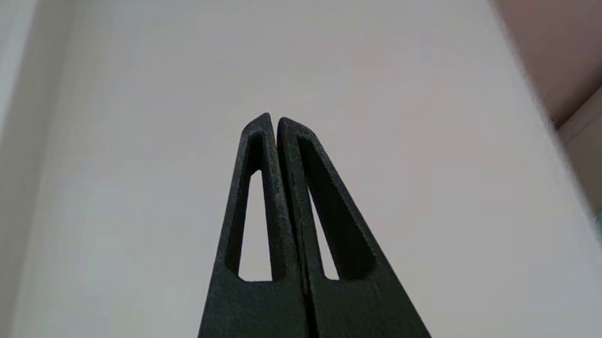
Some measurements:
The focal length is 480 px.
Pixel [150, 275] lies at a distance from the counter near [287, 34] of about 23.8 cm.
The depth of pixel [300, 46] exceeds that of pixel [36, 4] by 9.3 cm.
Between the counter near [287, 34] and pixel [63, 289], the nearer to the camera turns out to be pixel [63, 289].
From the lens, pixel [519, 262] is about 32.9 cm away.
